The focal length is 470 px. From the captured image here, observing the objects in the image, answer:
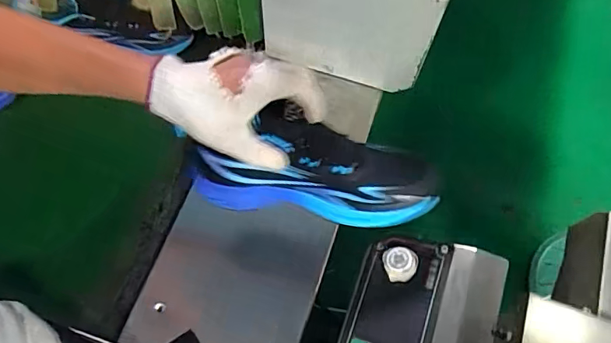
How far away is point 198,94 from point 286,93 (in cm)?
8.1

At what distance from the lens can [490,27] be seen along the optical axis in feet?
5.126

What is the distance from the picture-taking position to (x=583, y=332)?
0.398 m

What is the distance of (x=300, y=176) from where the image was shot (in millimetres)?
485

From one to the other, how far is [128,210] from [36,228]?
0.454 feet

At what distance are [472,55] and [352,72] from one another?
0.966m

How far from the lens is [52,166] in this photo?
2.519ft

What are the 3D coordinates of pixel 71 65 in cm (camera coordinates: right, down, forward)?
(-21.4, -9.7, 42.9)

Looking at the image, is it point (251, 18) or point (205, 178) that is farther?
point (251, 18)

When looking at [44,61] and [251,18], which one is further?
[251,18]

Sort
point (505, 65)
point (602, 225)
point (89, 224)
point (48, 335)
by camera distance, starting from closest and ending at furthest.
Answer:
1. point (602, 225)
2. point (48, 335)
3. point (89, 224)
4. point (505, 65)

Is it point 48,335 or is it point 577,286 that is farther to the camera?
point 48,335

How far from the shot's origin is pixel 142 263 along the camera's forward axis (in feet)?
2.382

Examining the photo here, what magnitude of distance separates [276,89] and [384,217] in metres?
0.179

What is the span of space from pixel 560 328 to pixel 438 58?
1367 mm

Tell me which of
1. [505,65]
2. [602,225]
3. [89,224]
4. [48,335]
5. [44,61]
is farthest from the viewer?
[505,65]

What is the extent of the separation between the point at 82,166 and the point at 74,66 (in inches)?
15.37

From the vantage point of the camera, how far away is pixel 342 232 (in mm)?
1085

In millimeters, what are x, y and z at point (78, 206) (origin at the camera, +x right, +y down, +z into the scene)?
(-368, 57, 761)

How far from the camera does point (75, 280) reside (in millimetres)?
706

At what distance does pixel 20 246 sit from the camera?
71.9 centimetres

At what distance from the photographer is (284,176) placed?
19.43 inches

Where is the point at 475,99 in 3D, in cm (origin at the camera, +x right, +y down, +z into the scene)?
(58.7, -24.7, 161.9)
